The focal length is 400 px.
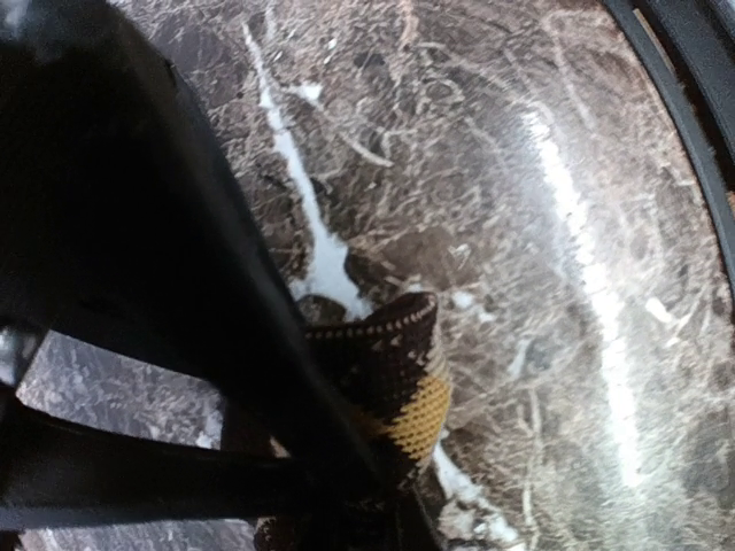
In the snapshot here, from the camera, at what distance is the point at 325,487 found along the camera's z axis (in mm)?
68

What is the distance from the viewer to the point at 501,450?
0.318 feet

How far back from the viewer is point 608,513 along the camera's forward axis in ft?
0.283

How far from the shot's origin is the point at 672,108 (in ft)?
0.276

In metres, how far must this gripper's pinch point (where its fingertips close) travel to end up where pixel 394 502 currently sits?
0.023

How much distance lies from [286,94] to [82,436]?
0.366ft

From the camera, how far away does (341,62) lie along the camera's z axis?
113mm

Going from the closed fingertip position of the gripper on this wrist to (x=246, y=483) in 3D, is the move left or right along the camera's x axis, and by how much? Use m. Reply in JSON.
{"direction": "left", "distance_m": 0.021}

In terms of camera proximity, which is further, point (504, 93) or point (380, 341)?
point (504, 93)

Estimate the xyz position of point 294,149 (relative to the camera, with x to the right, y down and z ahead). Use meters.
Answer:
(-0.020, -0.039, 0.116)

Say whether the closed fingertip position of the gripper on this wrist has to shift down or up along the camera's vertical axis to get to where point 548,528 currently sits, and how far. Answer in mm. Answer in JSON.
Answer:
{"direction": "down", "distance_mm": 23}

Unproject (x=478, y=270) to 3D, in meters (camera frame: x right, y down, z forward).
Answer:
(0.032, -0.002, 0.100)

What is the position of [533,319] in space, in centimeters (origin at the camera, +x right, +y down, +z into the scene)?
(4.6, 1.1, 9.6)

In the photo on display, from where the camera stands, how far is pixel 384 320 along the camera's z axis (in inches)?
2.67

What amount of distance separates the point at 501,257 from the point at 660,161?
5.7 centimetres

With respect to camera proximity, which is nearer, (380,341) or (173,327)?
(173,327)

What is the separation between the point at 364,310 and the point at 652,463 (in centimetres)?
9.8

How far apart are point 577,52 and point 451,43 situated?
0.128 ft

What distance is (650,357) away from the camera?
8.6 cm

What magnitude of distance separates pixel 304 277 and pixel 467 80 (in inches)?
2.95

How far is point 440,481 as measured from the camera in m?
0.101

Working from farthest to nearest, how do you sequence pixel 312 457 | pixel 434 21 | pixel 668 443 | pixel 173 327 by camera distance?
pixel 434 21, pixel 668 443, pixel 312 457, pixel 173 327

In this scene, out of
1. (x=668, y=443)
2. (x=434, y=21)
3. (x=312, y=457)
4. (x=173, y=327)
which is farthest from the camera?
(x=434, y=21)

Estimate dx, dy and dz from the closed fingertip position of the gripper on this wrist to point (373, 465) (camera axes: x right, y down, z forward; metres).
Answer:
(0.001, -0.017, -0.023)

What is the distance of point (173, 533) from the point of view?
0.128 meters

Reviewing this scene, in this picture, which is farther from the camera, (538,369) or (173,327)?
(538,369)

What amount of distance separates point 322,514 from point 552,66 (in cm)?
13.0
